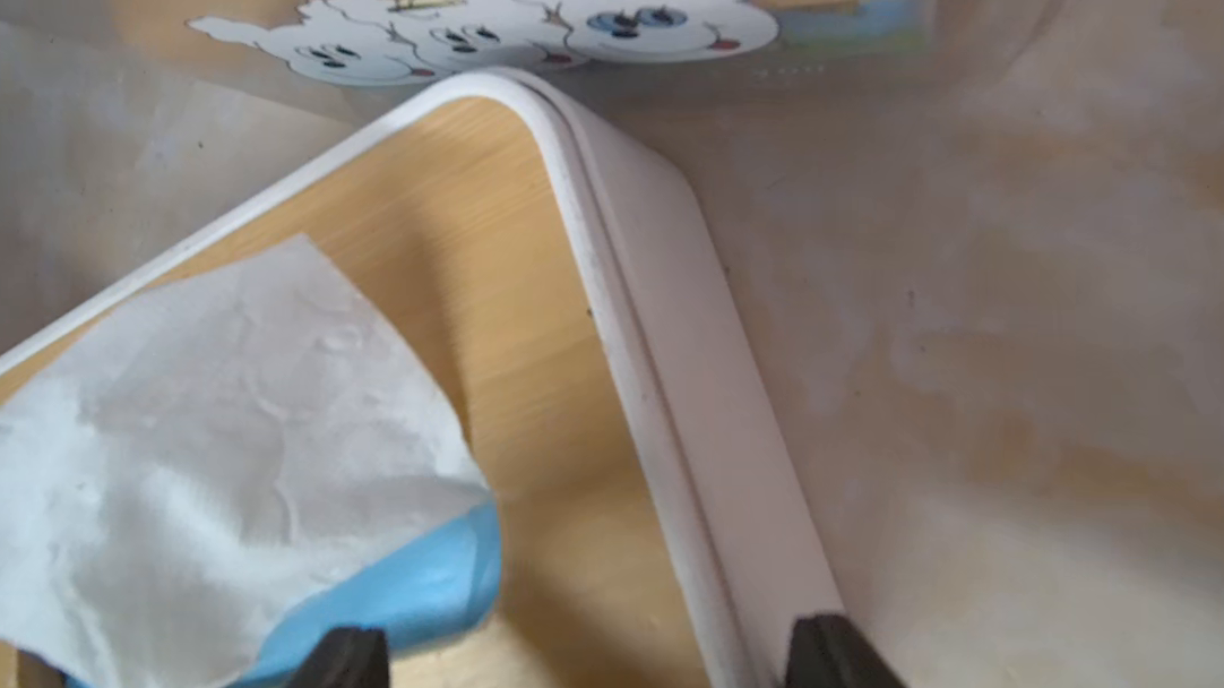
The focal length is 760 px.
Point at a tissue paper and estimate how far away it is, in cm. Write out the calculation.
Pixel: (188, 479)
Edges: (62, 351), (264, 637)
Apparent span = sqrt((264 - 62)^2 + (637 - 351)^2) = 350 px
True span ≈ 4.9 cm
Distance from the camera = focal length * true span / apparent span = 760 * 4.9 / 350 = 10.6 cm
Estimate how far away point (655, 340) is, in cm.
10.7
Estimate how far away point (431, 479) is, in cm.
10.6
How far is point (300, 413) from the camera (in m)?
0.11
